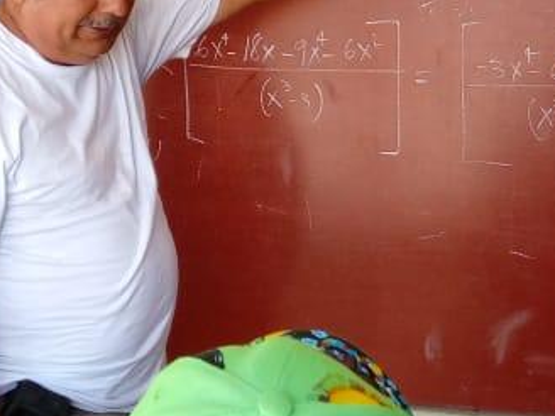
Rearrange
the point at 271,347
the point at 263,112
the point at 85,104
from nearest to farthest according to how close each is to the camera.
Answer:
the point at 271,347
the point at 85,104
the point at 263,112

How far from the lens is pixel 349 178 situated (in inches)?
106

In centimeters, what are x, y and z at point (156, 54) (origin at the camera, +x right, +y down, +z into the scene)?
(-23, -29, 256)

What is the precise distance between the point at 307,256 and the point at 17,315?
68cm

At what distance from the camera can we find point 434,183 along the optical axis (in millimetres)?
2652

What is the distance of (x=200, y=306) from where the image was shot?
285 centimetres

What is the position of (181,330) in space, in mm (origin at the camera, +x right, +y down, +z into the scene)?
(-201, 258, 2864)

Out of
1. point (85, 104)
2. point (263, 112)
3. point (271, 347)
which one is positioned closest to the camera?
point (271, 347)

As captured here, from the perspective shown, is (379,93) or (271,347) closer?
(271,347)

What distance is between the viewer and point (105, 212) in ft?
7.53

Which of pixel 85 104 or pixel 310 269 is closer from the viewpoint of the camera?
pixel 85 104

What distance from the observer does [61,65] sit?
228 centimetres

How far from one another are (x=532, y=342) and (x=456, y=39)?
61cm

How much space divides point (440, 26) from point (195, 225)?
2.18ft

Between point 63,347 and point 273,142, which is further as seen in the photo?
point 273,142

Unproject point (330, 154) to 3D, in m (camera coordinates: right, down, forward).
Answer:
(0.11, -0.11, 2.70)

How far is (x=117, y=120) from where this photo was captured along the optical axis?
7.78 feet

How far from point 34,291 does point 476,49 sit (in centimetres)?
95

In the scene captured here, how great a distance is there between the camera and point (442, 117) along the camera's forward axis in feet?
8.60

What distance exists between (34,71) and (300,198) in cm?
71

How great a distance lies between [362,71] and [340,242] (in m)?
0.35

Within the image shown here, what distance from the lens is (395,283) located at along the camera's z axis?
272 cm

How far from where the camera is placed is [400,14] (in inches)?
102
